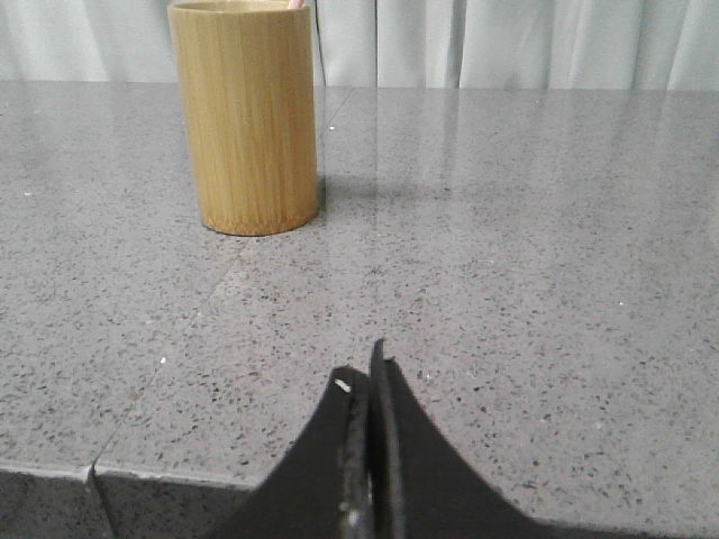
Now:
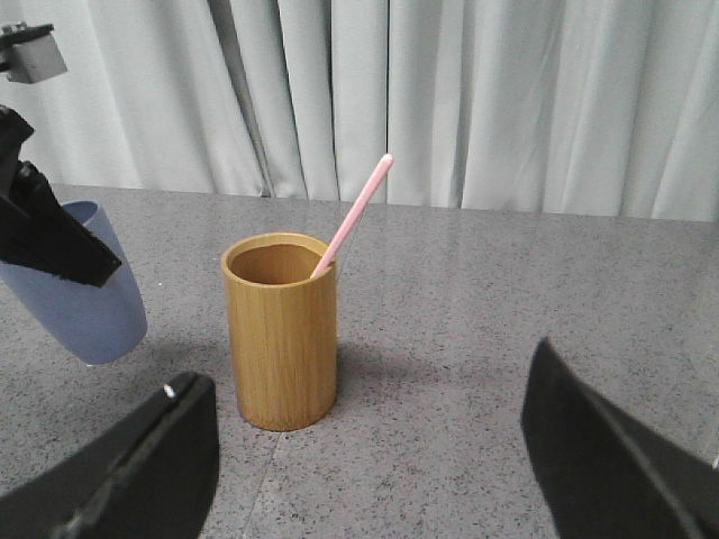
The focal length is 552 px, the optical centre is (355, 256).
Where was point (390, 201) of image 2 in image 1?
[380, 84]
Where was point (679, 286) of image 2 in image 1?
[706, 131]
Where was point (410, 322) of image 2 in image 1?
[404, 161]
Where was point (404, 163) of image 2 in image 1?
[396, 36]
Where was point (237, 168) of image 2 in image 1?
hidden
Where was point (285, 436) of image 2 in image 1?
[256, 239]
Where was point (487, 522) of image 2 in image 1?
[501, 297]
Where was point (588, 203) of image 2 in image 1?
[598, 75]
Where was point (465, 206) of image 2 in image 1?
[463, 85]
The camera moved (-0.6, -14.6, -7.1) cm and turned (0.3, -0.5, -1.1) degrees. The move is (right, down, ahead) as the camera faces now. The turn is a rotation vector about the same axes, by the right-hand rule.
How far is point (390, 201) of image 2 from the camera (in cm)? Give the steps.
In image 1: (380, 84)
Lens distortion: small
With the camera's turn undone = (380, 84) rotated by (-0.3, 0.5, 1.1) degrees = (388, 88)
Shift in y = 88 - 201 = -113 px
Pixels from centre = 88 - 256 = -168 px
Depth = (focal length * move down - pixels from centre * move ahead) / shift = (552 * (-14.6) - (-168) * (-7.1)) / (-113) = (-8059.2 - 1192.8) / (-113) = -9252 / (-113) = 81.9 cm
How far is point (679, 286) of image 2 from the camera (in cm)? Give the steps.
In image 1: (706, 131)
Lens distortion: small
With the camera's turn undone = (706, 131) rotated by (-0.3, 0.5, 1.1) degrees = (715, 140)
Shift in y = 140 - 286 = -146 px
Pixels from centre = 140 - 256 = -116 px
Depth = (focal length * move down - pixels from centre * move ahead) / shift = (552 * (-14.6) - (-116) * (-7.1)) / (-146) = (-8059.2 - 823.6) / (-146) = -8882.8 / (-146) = 60.8 cm
